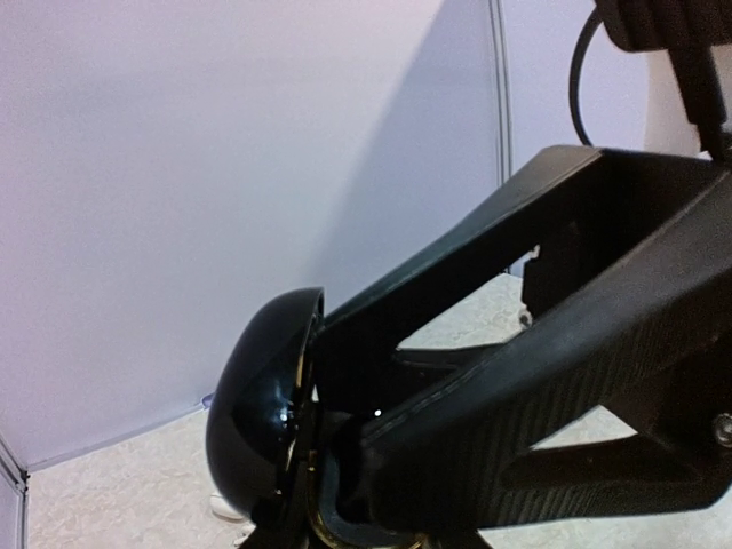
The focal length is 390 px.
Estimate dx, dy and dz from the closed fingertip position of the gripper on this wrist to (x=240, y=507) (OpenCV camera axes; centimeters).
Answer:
(-2.2, -1.0, -3.4)

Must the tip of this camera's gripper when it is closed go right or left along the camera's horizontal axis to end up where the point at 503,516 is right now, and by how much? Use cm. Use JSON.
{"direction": "right", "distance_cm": 1.8}

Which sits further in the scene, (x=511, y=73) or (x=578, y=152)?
(x=511, y=73)

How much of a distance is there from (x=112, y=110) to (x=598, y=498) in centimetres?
58.9

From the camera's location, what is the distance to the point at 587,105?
2.329 feet

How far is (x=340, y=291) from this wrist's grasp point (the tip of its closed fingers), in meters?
0.634

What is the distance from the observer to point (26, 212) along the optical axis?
383 millimetres

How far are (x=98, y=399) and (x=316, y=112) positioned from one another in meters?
0.587

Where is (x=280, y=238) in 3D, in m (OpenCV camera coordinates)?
(-0.134, -0.051, 0.628)

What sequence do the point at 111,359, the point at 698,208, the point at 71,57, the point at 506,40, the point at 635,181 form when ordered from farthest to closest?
the point at 506,40
the point at 111,359
the point at 71,57
the point at 635,181
the point at 698,208

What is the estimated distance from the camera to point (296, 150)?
60.7 centimetres

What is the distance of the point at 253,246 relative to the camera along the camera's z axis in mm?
602

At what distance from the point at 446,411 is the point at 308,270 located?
2.109 ft

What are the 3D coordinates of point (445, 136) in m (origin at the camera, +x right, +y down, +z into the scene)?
(0.178, -0.287, 0.798)

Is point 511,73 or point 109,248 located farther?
point 511,73

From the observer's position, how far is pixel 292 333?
71 millimetres

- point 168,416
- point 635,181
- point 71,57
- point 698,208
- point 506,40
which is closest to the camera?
point 698,208

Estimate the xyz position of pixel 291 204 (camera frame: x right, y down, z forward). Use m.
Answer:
(-0.117, -0.107, 0.624)

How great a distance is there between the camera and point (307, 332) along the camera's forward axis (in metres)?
0.071

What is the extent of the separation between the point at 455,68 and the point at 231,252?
61.7 centimetres

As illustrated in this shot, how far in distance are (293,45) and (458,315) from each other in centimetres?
60.0

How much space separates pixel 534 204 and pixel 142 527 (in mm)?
519

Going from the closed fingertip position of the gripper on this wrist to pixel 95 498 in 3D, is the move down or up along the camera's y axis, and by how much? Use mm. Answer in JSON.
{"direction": "down", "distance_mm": 256}

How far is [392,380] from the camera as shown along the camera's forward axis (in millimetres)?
70

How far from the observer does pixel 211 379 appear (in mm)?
605

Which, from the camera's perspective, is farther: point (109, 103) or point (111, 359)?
point (111, 359)

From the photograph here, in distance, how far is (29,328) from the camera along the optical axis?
16.16 inches
